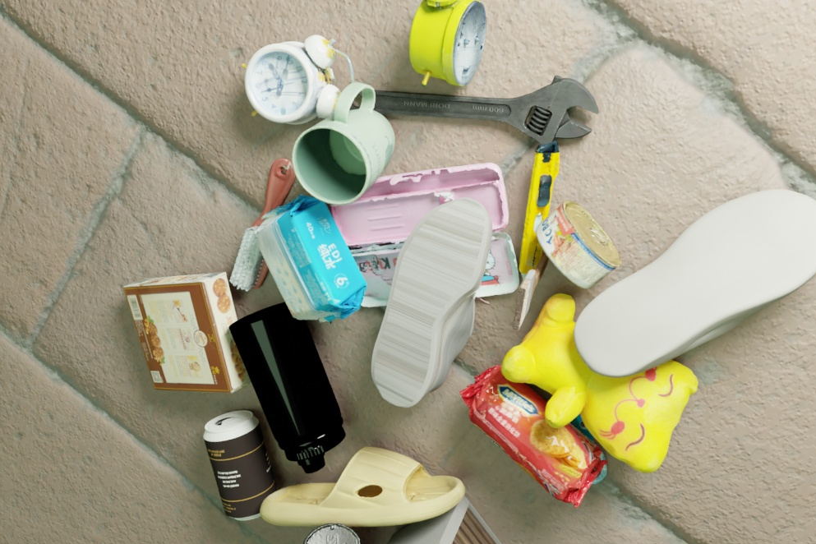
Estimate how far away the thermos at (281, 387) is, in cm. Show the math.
Edge pixels: (259, 309), (324, 465)
Physical span across the line of sight ≈ 20.4 cm
Apparent span = √((324 − 259)² + (465 − 309)²) = 169 px
Focal length ≈ 750 px
Distance from the camera = focal length × physical span / apparent span = 750 × 20.4 / 169 = 90.5 cm
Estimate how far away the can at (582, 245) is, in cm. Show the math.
Edge pixels: (551, 212), (603, 277)
Physical span across the line of sight ≈ 8.5 cm
Apparent span = √((603 − 551)² + (277 − 212)²) = 83 px
Distance from the camera = focal length × physical span / apparent span = 750 × 8.5 / 83 = 76.8 cm
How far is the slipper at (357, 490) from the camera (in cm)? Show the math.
Edge pixels: (265, 497), (464, 496)
Physical span across the line of sight ≈ 24.2 cm
Apparent span = √((464 − 265)² + (497 − 496)²) = 199 px
Distance from the camera = focal length × physical span / apparent span = 750 × 24.2 / 199 = 91.2 cm
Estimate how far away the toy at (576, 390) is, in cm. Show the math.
Edge pixels: (506, 353), (667, 450)
Physical span across the line of sight ≈ 20.0 cm
Apparent span = √((667 − 506)² + (450 − 353)²) = 188 px
Distance from the camera = focal length × physical span / apparent span = 750 × 20.0 / 188 = 79.8 cm
